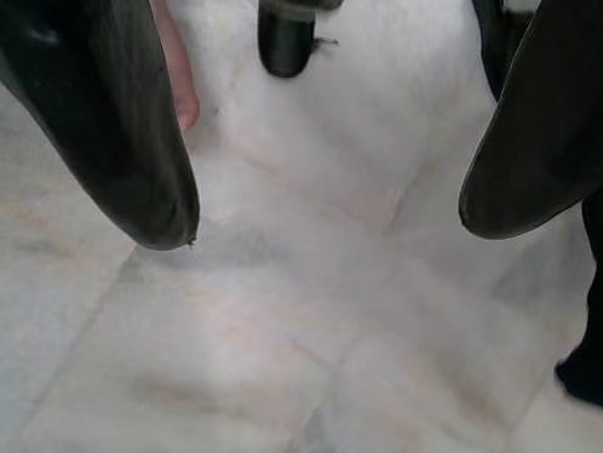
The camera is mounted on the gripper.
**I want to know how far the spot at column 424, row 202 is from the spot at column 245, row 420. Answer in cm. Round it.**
39 centimetres.

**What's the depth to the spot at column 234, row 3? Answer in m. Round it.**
0.62 metres.

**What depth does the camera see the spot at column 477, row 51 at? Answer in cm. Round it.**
63 centimetres.

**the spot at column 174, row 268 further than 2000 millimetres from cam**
No.

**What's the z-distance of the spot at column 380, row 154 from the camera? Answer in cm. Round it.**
65 centimetres.

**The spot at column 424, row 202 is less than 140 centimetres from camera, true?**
Yes.

